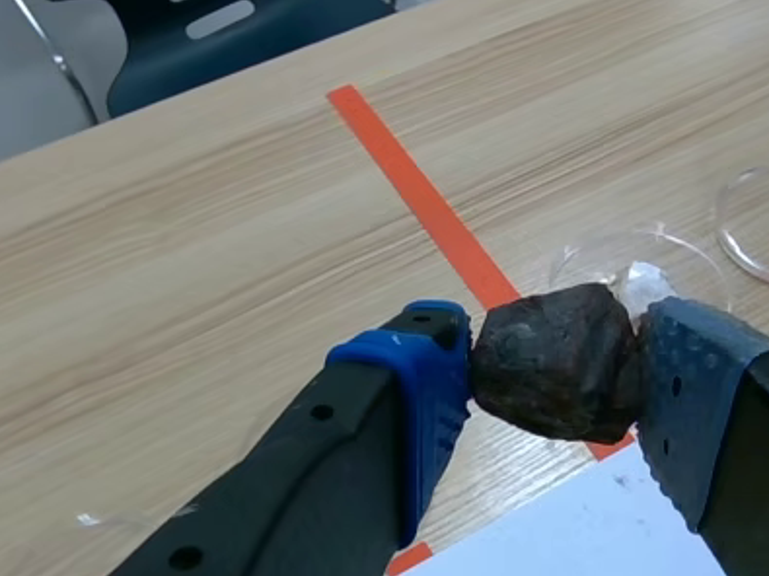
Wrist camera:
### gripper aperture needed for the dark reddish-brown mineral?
~3 cm.

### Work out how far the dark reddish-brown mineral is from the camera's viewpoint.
~12 cm.

